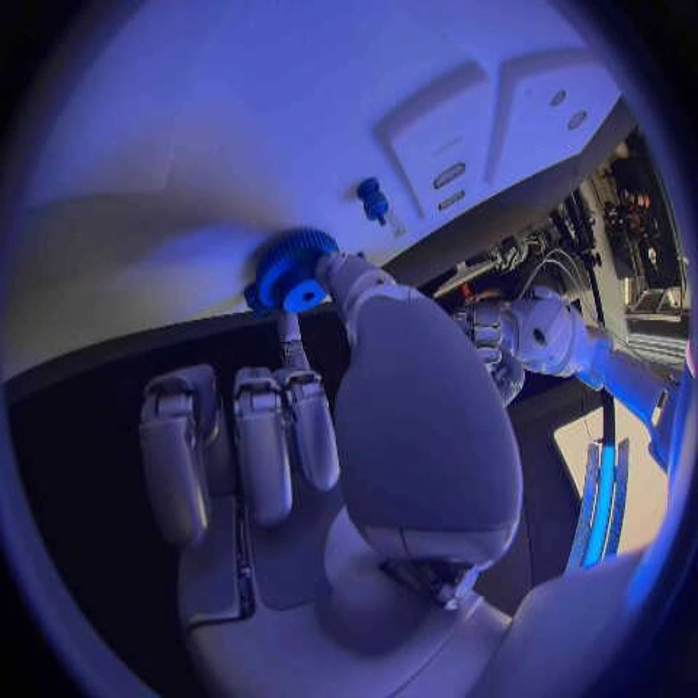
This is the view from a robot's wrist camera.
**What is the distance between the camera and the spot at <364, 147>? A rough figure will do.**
Maybe 3 inches.

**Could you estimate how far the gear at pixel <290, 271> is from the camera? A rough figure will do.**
Roughly 5 inches from the viewpoint.

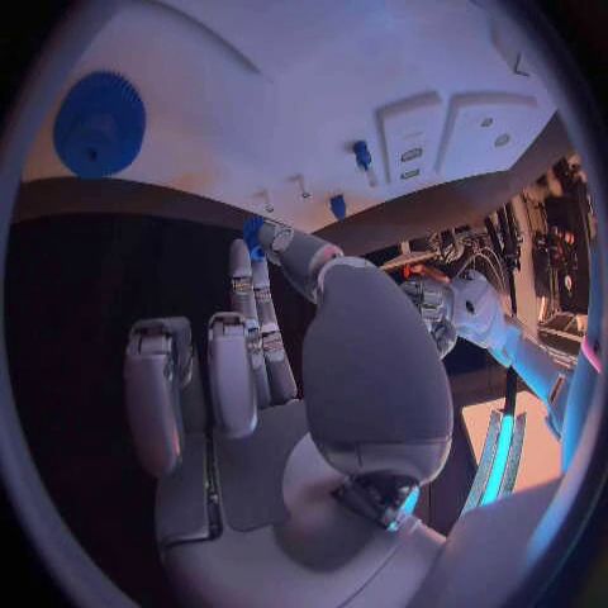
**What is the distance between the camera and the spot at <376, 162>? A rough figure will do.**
Maybe 6 inches.

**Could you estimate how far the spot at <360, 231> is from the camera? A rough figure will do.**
Roughly 15 inches from the viewpoint.

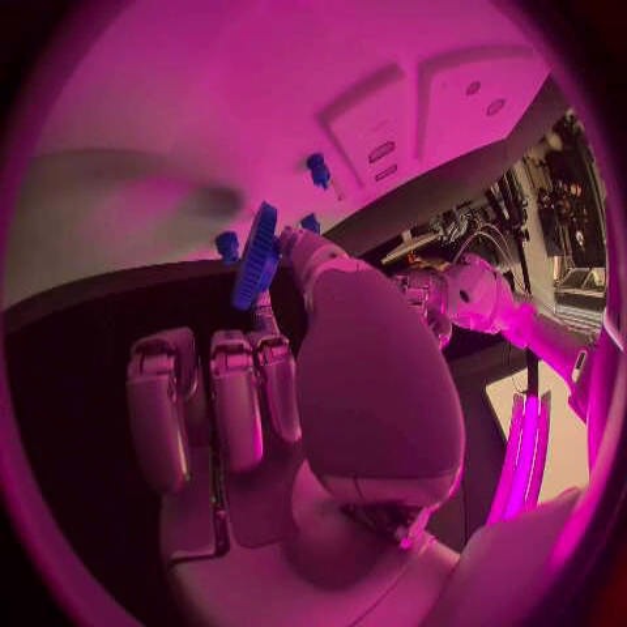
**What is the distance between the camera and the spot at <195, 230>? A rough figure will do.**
Maybe 5 inches.

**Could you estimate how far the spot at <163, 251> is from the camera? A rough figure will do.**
Roughly 5 inches from the viewpoint.

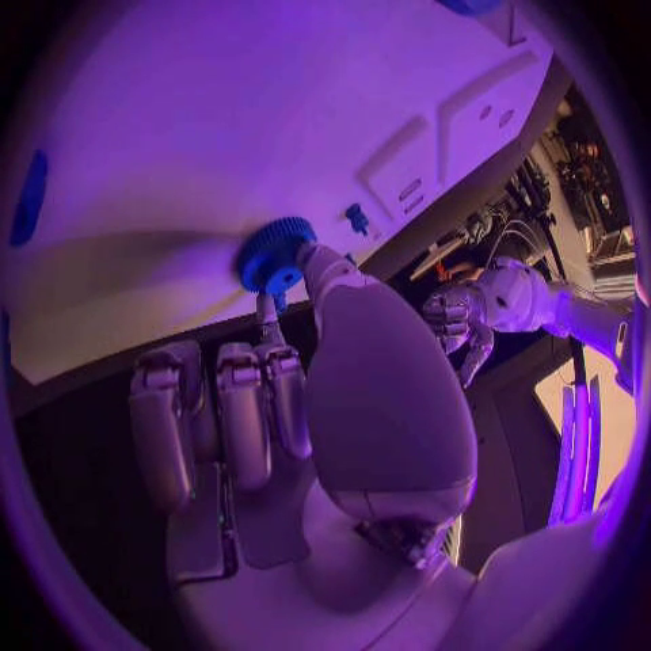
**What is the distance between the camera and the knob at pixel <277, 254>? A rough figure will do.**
Maybe 5 inches.

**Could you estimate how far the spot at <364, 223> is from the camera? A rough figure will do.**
Roughly 5 inches from the viewpoint.

